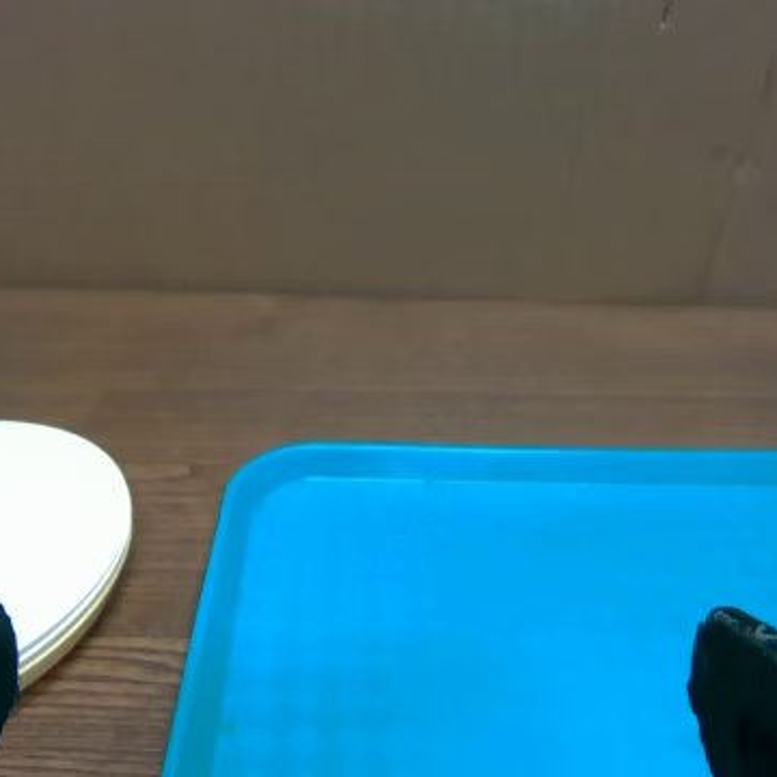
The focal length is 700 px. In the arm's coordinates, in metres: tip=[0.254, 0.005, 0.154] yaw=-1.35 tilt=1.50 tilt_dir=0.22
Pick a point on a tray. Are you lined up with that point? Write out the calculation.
Tray: pixel (460, 592)
Where the gripper would land if it went straight down: below the picture
Gap right in the picture ≈ 0.055 m
Gap up in the picture ≈ 0.164 m
Picture right, in the arm's axes = (cos(yaw), sin(yaw)) = (cos(-1.35), sin(-1.35)) = (0.219, -0.976)
Picture up, in the arm's axes = (-sin(yaw), cos(yaw)) = (0.976, 0.219)
Move = gap right × picture right + gap up × picture up = 0.055 × (0.219, -0.976) + 0.164 × (0.976, 0.219) = (0.172, -0.018) m
Target = tip + move = (0.254, 0.005) + (0.172, -0.018) = (0.426, -0.013) m
Length of the move = √(0.172² + (-0.018)²) = 0.173 m
Lined up (within 0.02 m)? 0.173 ≥ 0.02, so no
